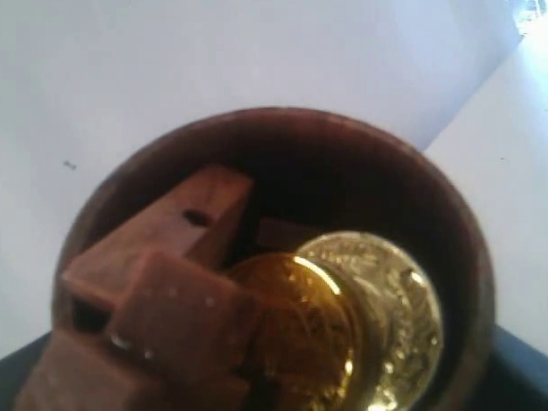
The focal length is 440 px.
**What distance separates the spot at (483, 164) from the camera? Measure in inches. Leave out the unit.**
19.4

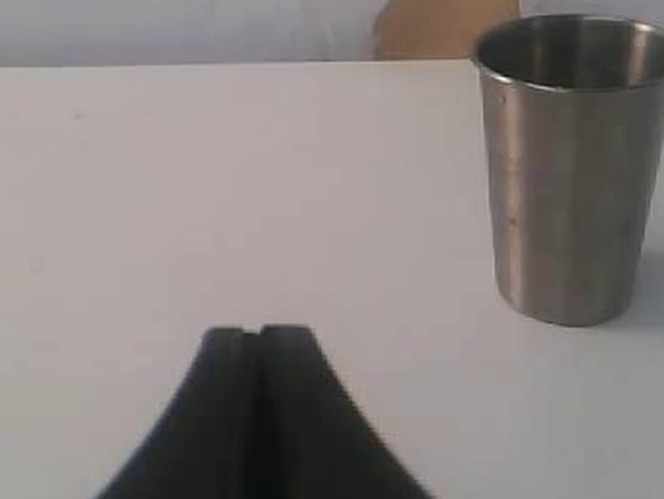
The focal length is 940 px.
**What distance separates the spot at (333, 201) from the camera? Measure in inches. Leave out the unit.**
21.6

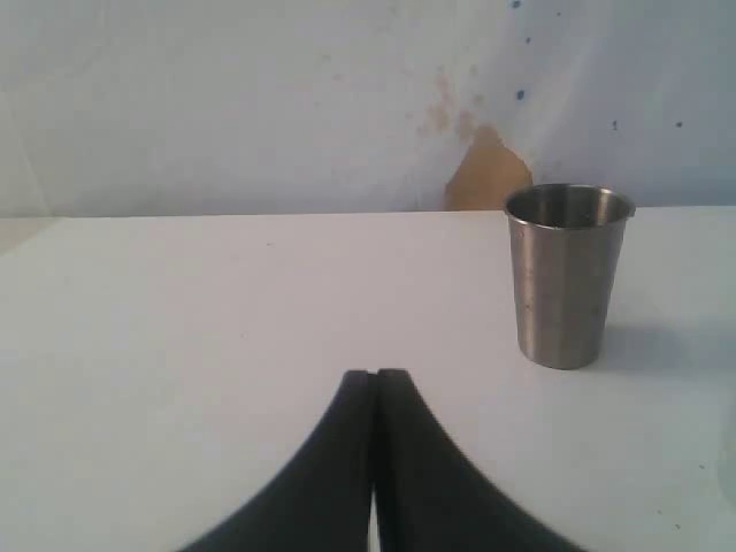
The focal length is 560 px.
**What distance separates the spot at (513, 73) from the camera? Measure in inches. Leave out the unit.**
26.8

